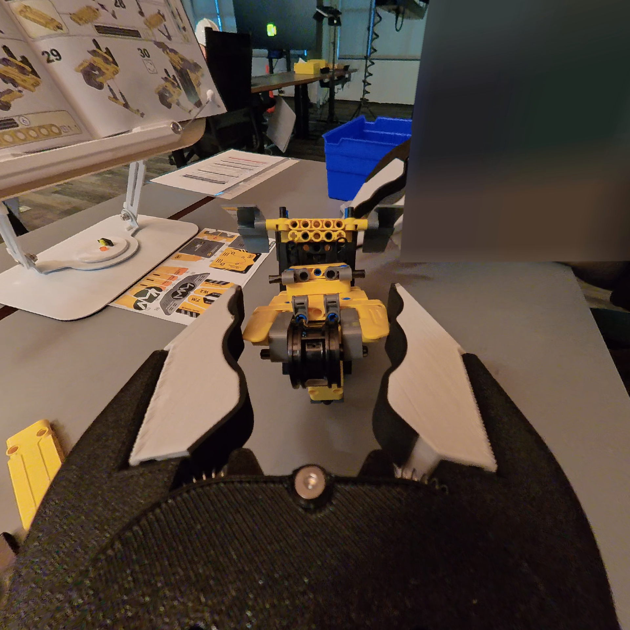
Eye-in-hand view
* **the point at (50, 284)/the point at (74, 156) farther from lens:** point at (50, 284)
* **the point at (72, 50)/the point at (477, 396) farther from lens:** point at (72, 50)
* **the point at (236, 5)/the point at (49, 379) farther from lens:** point at (236, 5)
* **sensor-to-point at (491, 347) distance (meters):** 0.258
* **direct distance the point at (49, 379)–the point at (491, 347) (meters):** 0.403
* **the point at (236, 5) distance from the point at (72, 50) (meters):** 6.642
